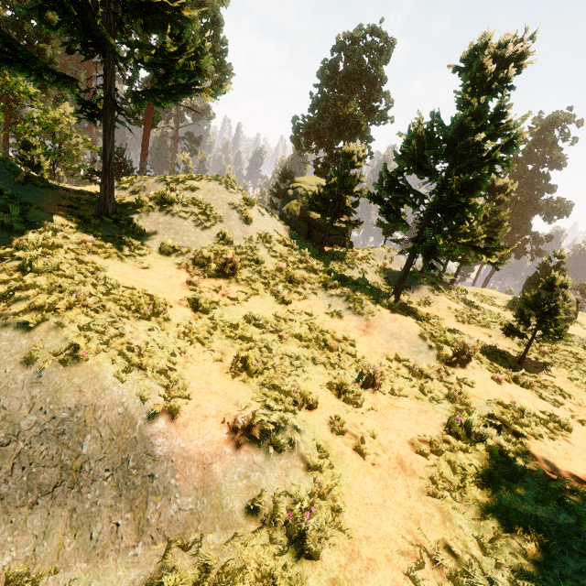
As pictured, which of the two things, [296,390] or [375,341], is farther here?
[375,341]

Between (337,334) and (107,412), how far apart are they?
21.4ft

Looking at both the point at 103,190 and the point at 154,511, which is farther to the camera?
the point at 103,190

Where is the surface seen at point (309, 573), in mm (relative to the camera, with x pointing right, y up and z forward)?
(193, -3373, 3521)

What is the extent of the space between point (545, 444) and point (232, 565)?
6.15 meters

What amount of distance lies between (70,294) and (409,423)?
7266 mm

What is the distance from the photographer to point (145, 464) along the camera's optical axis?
151 inches

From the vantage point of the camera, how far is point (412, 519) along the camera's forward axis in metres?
4.18

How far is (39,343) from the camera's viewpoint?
15.6 ft

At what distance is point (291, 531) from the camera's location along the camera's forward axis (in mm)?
3797

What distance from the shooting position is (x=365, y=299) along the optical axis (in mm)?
10820

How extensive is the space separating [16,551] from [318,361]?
577 cm

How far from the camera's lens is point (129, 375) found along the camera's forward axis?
4.56 meters

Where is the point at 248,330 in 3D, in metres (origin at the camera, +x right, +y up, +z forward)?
(-1.20, -1.03, 7.94)

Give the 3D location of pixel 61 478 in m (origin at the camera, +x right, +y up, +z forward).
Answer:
(-3.06, -2.45, 3.88)

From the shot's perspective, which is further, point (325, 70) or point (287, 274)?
point (325, 70)

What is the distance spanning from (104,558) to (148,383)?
2068mm

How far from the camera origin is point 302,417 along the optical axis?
5.21 meters

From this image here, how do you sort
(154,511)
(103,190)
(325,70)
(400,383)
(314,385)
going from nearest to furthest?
(154,511) → (314,385) → (400,383) → (103,190) → (325,70)

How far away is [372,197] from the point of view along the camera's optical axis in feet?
47.7

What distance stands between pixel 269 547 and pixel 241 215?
1165 cm

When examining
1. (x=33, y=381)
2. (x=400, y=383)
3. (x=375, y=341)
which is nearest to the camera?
(x=33, y=381)

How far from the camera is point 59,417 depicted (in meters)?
4.04
